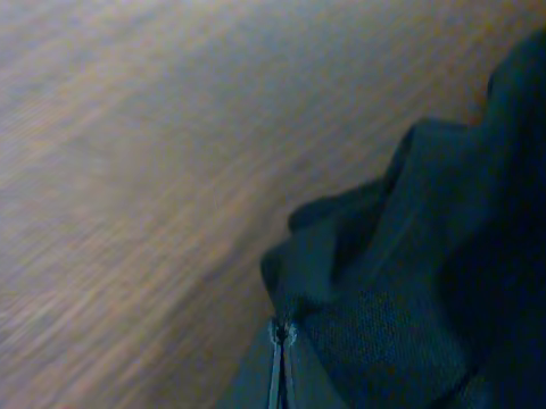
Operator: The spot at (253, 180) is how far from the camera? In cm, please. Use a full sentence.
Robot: The depth of the spot at (253, 180) is 14.8 cm.
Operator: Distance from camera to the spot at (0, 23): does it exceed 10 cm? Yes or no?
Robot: yes
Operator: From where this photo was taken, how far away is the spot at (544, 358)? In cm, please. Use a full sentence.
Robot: Along the camera's viewing axis, the spot at (544, 358) is 11.4 cm out.
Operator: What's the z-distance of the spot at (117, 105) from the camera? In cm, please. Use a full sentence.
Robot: From the viewpoint of this photo, the spot at (117, 105) is 16.8 cm away.
